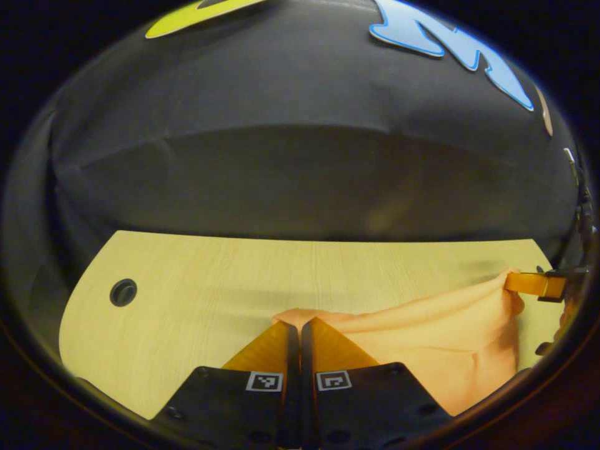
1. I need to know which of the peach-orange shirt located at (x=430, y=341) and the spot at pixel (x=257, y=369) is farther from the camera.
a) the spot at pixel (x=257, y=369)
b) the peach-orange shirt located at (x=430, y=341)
b
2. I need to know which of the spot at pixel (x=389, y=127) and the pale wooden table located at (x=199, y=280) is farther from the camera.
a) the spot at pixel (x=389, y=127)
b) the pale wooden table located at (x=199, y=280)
b
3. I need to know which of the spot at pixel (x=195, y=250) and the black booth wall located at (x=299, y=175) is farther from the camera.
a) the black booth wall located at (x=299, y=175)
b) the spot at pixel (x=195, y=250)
b
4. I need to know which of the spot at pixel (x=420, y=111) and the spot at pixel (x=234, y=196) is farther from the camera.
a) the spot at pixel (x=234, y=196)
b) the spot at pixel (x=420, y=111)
a
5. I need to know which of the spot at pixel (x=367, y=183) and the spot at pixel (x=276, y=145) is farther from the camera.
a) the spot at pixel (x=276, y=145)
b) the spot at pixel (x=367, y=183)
b
